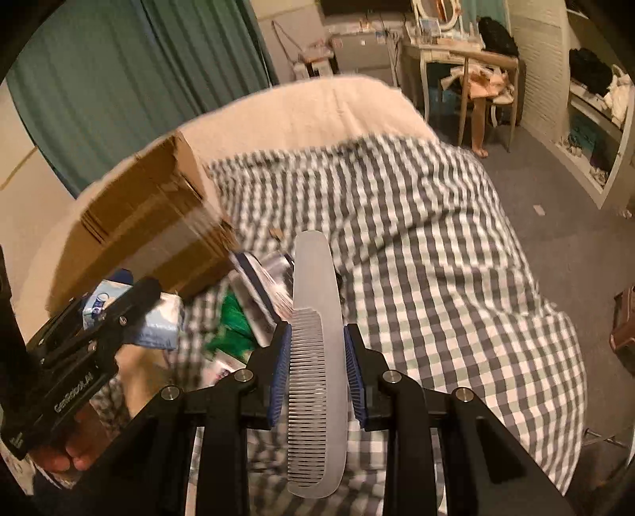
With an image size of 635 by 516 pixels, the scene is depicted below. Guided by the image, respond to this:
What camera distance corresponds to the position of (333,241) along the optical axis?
0.320 meters

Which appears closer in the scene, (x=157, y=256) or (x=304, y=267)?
(x=304, y=267)

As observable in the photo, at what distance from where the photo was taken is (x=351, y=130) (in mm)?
395

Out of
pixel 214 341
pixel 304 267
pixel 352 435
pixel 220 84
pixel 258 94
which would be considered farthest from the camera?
pixel 220 84

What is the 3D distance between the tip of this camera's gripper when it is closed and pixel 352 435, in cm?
12.2

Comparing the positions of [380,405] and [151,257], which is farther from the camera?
[151,257]

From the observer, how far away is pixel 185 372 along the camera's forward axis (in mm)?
257

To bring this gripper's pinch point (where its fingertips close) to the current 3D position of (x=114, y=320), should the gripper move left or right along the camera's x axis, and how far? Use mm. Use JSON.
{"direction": "left", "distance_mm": 112}

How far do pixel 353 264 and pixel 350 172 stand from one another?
176mm

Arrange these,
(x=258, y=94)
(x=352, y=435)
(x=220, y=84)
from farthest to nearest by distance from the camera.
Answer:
1. (x=220, y=84)
2. (x=258, y=94)
3. (x=352, y=435)

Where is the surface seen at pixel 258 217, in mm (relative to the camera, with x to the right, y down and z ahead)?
(-94, -78, 385)

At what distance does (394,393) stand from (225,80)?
280.7 centimetres

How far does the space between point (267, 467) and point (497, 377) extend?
22.2cm

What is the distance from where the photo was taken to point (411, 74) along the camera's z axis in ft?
4.977

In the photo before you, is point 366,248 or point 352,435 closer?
point 352,435

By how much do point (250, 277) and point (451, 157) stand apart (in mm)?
339

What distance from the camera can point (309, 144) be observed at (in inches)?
16.97

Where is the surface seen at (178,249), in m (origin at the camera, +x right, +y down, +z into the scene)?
(-0.157, -0.018, 0.247)

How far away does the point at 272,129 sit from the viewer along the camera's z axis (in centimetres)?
47.0

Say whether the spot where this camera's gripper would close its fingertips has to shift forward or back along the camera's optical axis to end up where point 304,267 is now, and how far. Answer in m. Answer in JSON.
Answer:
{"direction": "forward", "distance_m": 0.022}

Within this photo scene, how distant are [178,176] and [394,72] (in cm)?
207.7

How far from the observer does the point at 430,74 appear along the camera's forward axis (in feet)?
4.340

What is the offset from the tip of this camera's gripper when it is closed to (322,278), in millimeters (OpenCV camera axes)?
(3, -29, 14)

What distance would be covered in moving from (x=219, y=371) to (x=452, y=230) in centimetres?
32.6

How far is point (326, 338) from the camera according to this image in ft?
0.384

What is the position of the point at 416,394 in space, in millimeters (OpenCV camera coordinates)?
(33, 43, 69)

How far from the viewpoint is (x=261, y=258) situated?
1.112 feet
